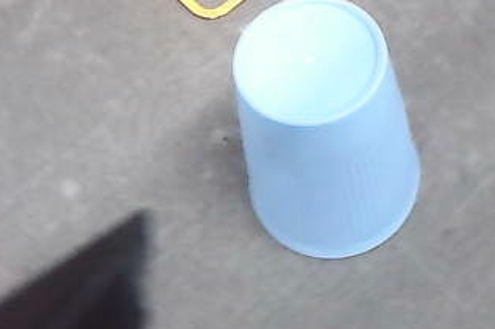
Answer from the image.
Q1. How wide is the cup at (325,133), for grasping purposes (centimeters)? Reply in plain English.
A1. Side to side, the width of the cup at (325,133) is about 6.5 cm.

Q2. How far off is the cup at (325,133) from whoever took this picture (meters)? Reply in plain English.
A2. The depth of the cup at (325,133) is 0.252 m.

